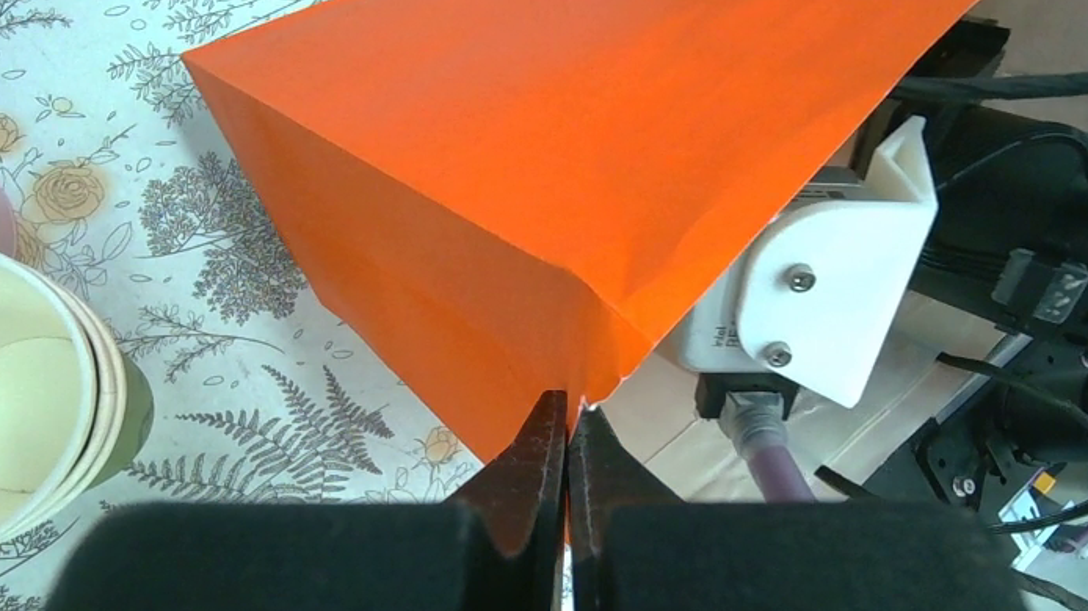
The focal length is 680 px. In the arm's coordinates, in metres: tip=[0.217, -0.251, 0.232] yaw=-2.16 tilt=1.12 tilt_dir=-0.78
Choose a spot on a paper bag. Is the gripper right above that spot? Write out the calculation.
Paper bag: at (530, 126)
Spot straight below the gripper: (426, 433)
Error right in the picture ~ -0.010 m (measured in the arm's xy plane; from this camera angle, the point appears right of the landing spot)
Error up in the picture ~ 0.064 m
Picture right, in the arm's axes = (cos(yaw), sin(yaw)) = (cos(-2.16), sin(-2.16)) = (-0.556, -0.831)
Picture up, in the arm's axes = (-sin(yaw), cos(yaw)) = (0.831, -0.556)
Move = error right * picture right + error up * picture up = -0.010 * (-0.556, -0.831) + 0.064 * (0.831, -0.556) = (0.059, -0.027) m
Target = tip + move = (0.217, -0.251) + (0.059, -0.027) = (0.276, -0.278) m
Distance to move = sqrt(0.059**2 + (-0.027)**2) = 0.065 m
Lined up (within 0.02 m)? 0.065 >= 0.02, so no
